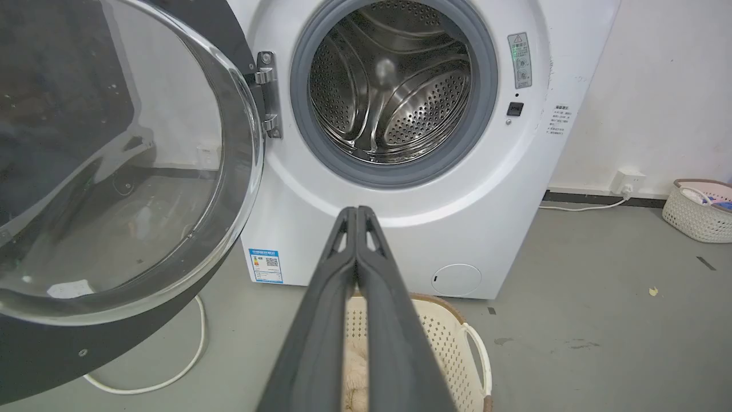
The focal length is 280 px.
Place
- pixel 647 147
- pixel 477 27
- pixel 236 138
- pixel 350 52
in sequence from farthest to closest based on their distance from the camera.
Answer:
1. pixel 647 147
2. pixel 350 52
3. pixel 477 27
4. pixel 236 138

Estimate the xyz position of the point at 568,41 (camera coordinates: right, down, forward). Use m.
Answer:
(0.295, -0.227, 0.389)

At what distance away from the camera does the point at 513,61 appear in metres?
0.425

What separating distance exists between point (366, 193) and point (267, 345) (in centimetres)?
38.7

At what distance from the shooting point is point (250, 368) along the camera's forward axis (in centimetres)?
55.3

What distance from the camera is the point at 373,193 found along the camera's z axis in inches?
22.23

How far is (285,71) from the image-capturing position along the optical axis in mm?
456

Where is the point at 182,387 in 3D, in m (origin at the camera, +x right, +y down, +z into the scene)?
(-0.343, 0.359, 0.518)

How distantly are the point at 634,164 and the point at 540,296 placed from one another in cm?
76.3

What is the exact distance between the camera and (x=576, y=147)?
102.0 centimetres

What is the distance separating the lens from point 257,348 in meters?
0.587

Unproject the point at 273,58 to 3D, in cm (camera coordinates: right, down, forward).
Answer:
(-14.3, -22.4, 44.4)

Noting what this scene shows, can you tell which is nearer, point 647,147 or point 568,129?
point 568,129

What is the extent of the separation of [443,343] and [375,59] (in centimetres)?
70.6

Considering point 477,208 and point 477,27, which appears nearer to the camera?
point 477,27

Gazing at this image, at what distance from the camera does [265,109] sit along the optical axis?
0.477 metres

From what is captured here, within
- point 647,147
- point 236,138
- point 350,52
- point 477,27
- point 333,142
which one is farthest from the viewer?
point 647,147

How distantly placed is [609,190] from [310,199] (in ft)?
4.040

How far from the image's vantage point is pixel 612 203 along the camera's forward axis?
1.120 metres

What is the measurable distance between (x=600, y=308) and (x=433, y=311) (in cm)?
52.3

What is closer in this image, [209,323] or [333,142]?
[333,142]

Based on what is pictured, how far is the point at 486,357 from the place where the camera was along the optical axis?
41.6cm

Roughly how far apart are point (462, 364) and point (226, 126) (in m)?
0.518
